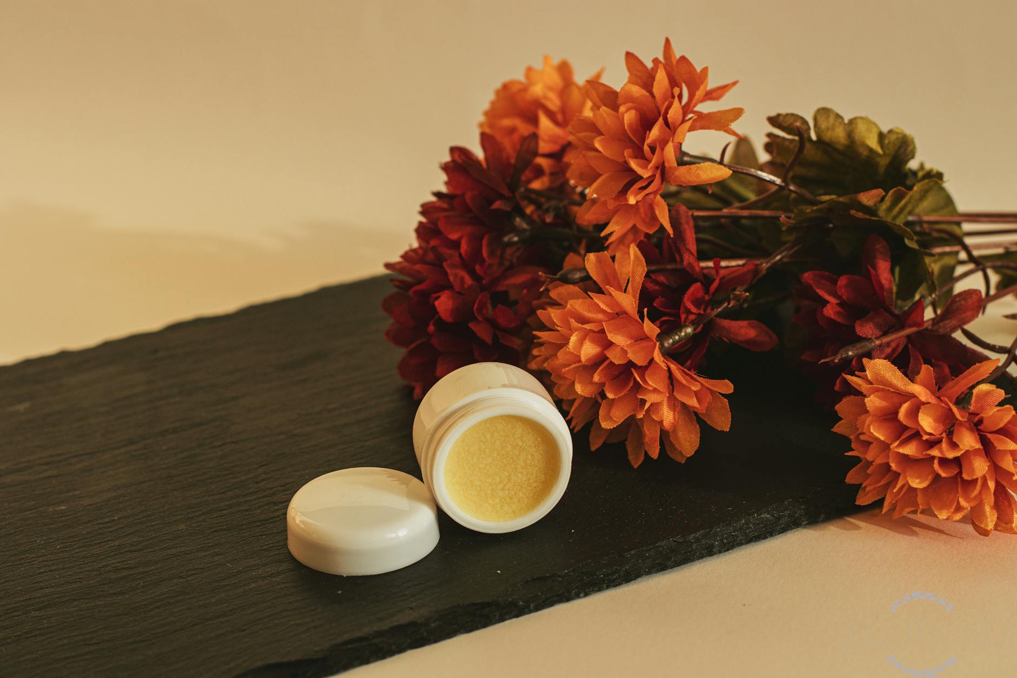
1. i wonder if the yellow balm inside jar at (501, 468) is wider than 0.59 inches
Return a boolean.
True
2. narrower than 3 inches, the white cosmetic jar at (472, 409)? Return a boolean.
True
3. i need the depth for the yellow balm inside jar at (501, 468)
Use inches.
16
